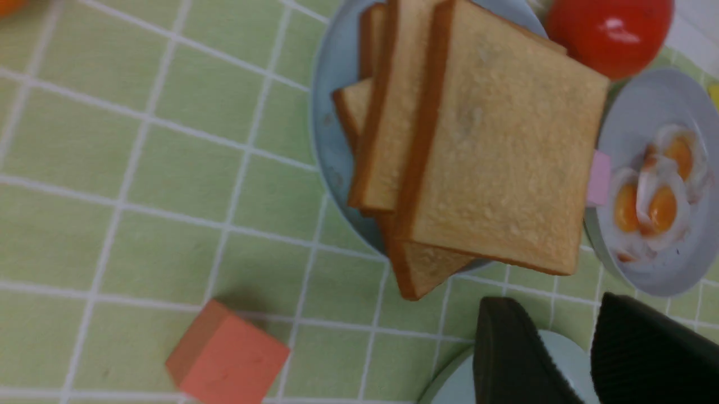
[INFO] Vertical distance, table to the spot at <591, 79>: 7.0 centimetres
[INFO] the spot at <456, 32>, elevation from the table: 7.0 centimetres
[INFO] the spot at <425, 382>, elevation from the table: 0.0 centimetres
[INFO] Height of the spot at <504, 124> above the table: 6.9 centimetres
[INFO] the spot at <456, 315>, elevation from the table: 0.0 centimetres
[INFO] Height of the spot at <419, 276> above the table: 3.8 centimetres
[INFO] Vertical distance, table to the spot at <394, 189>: 5.5 centimetres
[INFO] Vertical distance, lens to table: 25.3 centimetres
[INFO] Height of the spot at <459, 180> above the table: 6.8 centimetres
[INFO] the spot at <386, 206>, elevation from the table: 5.4 centimetres
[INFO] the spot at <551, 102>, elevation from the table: 6.9 centimetres
